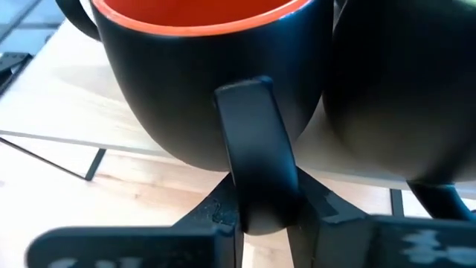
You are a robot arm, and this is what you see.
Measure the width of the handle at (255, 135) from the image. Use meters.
approximately 0.019 metres
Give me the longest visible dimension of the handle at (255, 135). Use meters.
approximately 0.051 metres
